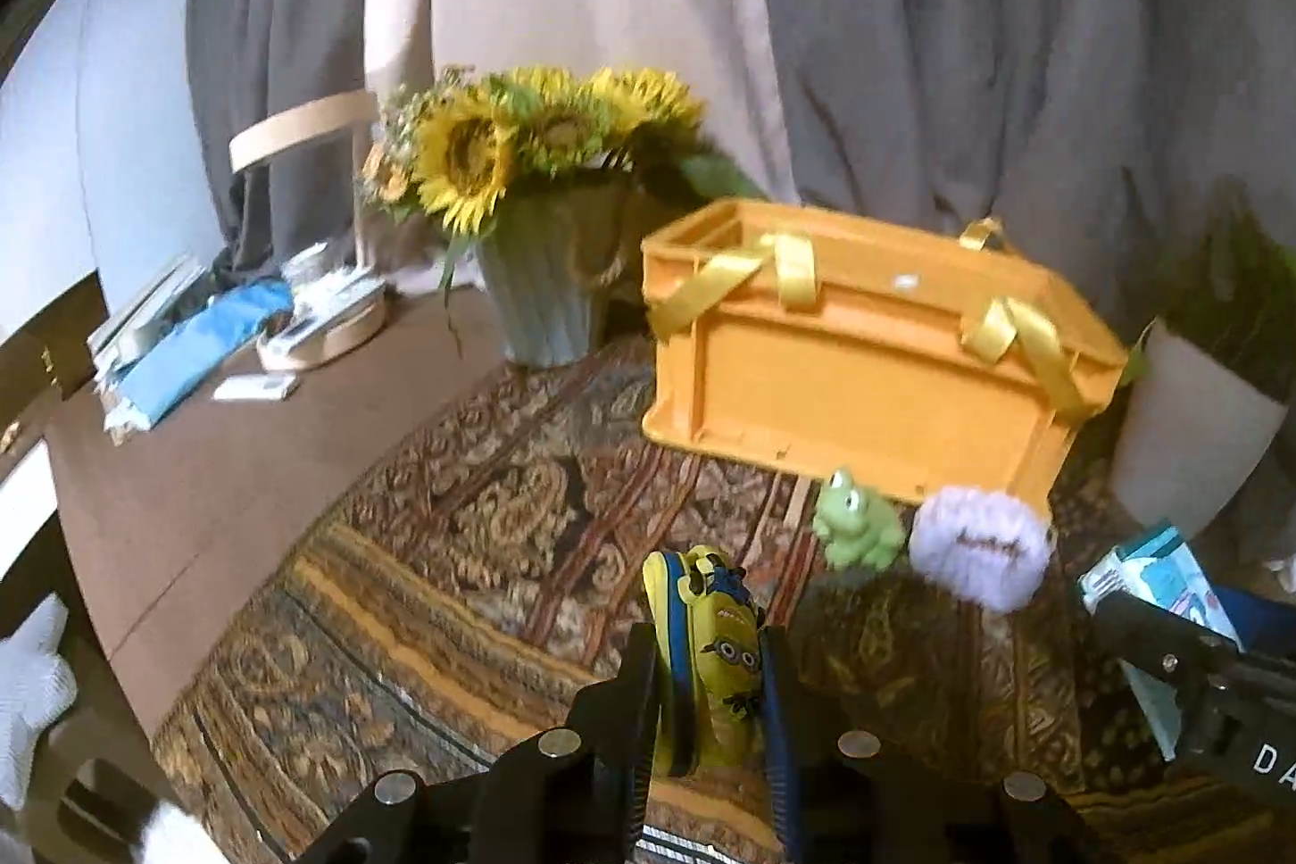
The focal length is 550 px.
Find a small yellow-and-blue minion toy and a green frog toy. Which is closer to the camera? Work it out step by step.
Small yellow-and-blue minion toy: pixel (706, 614), depth ~ 10.8 cm
Green frog toy: pixel (859, 529), depth ~ 28.8 cm
Depths: 10.8 < 28.8
Answer: small yellow-and-blue minion toy
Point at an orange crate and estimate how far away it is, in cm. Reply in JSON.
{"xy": [870, 380], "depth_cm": 30.5}
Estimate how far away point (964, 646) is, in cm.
26.5
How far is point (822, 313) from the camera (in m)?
0.28
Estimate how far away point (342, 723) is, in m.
0.21
